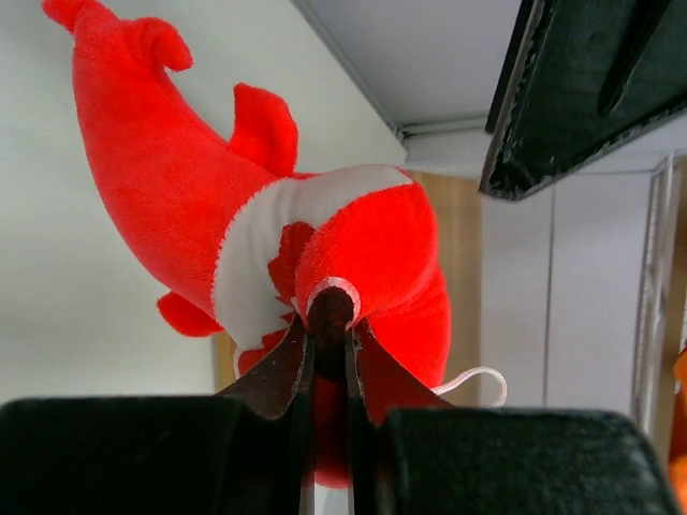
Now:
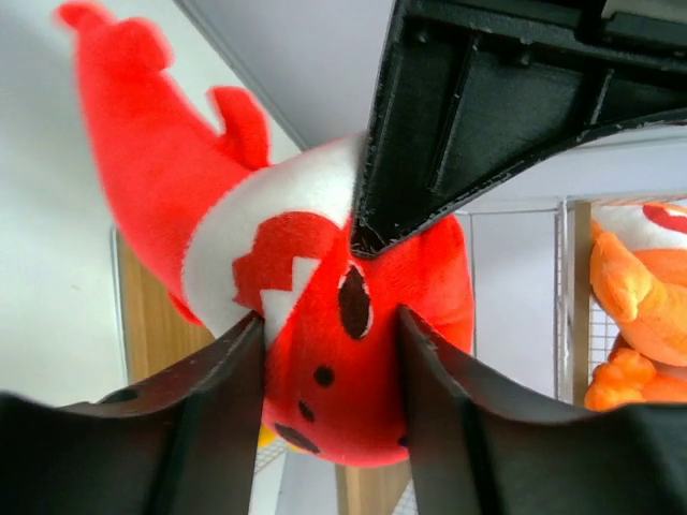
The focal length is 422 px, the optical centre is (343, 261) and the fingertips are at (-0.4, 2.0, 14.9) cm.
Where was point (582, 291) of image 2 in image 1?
[682, 254]
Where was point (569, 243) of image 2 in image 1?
[671, 204]
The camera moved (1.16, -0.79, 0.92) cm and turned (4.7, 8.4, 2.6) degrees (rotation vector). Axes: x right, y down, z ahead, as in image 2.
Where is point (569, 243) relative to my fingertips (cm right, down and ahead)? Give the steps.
Match in image 1: (671, 204)
Lens distortion: small
With the camera's turn undone = (671, 204) rotated by (-4.7, -8.4, -2.6) degrees = (577, 231)
Shift in y = 231 - 243 = -12 px
Pixels from centre = 231 - 261 = -30 px
Depth = (focal length * move down - pixels from centre * move ahead) / shift = (422 * (-0.79) - (-30) * 0.92) / (-12) = (-333.38 - (-27.6)) / (-12) = -305.78 / (-12) = 25.5 cm
Right of the camera = (x - centre x) * depth / focal length = (569 - 343) * 25.5 / 422 = 13.7 cm
Down from the camera = (y - centre y) * depth / focal length = (243 - 261) * 25.5 / 422 = -1.1 cm
From the fingertips = (right, down, depth) - fingertips = (13.7, -1.1, 25.5) - (-0.4, 2.0, 14.9) = (14.1, -3.1, 10.6) cm
Between the fingers? no
